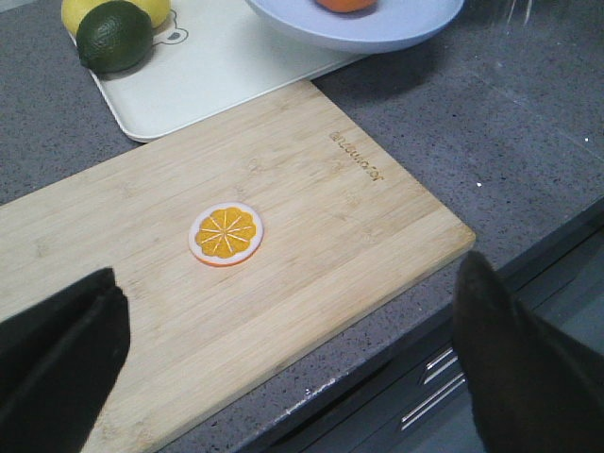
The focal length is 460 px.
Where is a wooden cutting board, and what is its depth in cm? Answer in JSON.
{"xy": [355, 231], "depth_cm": 35.4}
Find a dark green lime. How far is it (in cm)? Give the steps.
Pixel: (114, 38)
Endpoints: (76, 43), (152, 28)
Apparent span = √((152 − 76)² + (43 − 28)²) = 77 px
Real span ≈ 7.9 cm
Depth = focal length × real span ÷ apparent span = 460 × 7.9 ÷ 77 = 47.2 cm
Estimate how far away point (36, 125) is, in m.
0.47
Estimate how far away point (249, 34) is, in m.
0.56
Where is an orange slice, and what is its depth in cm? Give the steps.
Pixel: (227, 231)
Endpoints: (189, 234), (262, 234)
Apparent span = 262 − 189 = 73 px
Real span ≈ 5.6 cm
Depth = focal length × real span ÷ apparent span = 460 × 5.6 ÷ 73 = 35.3 cm
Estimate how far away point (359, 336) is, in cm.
31.1
